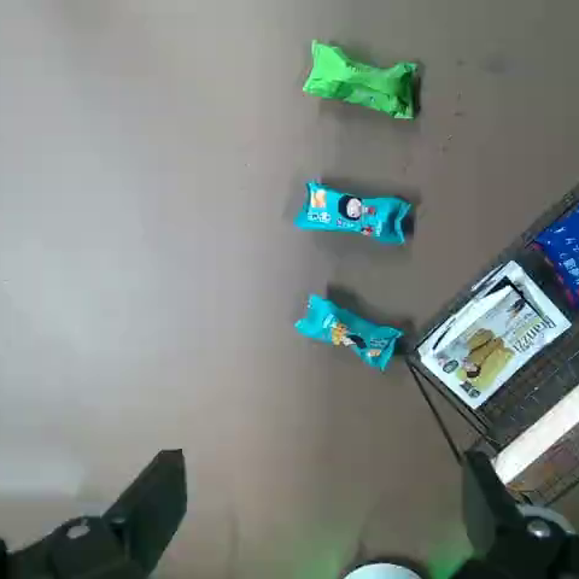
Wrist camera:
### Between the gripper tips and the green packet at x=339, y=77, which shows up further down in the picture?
The gripper tips.

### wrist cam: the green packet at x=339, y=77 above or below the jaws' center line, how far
24.1 centimetres up.

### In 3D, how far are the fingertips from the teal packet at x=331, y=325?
39.7 centimetres.

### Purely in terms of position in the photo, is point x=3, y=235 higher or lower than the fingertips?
Higher.

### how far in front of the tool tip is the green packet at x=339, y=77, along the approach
37.0 centimetres.

